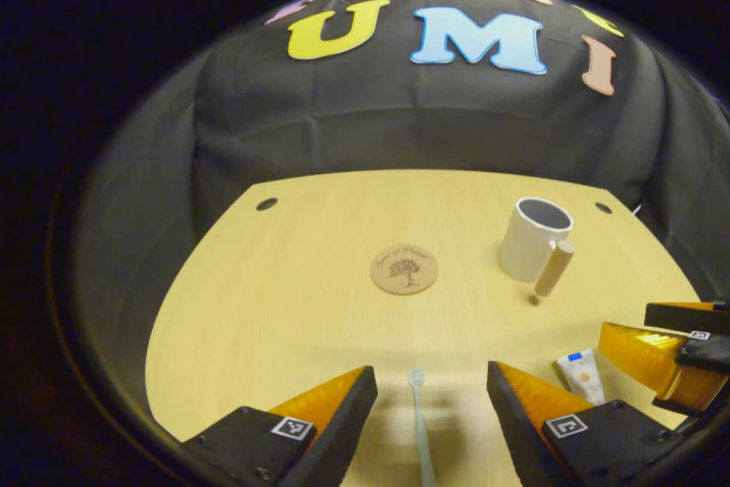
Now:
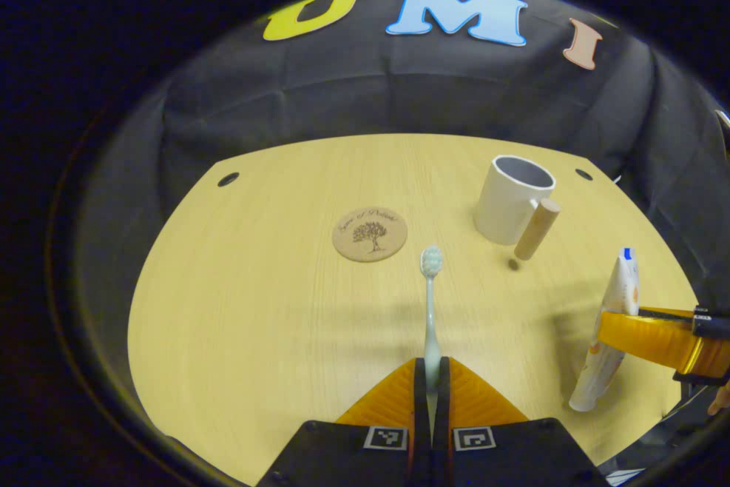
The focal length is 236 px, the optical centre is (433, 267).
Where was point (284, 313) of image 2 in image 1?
[323, 336]
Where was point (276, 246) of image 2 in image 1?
[316, 274]
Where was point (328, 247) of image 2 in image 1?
[366, 280]
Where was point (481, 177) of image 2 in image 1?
[506, 217]
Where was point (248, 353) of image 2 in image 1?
[284, 369]
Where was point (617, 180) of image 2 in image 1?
[636, 211]
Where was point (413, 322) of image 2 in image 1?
[441, 351]
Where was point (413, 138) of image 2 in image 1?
[443, 174]
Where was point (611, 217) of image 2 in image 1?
[628, 250]
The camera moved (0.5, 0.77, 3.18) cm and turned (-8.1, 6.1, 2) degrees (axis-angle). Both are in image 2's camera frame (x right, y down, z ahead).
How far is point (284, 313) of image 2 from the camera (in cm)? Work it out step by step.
In image 1: (323, 336)
Lens distortion: too large to triangulate
Depth by eye ≈ 21.7 cm
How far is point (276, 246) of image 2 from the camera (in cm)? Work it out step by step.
In image 1: (316, 274)
Lens distortion: too large to triangulate
Depth by eye ≈ 27.1 cm
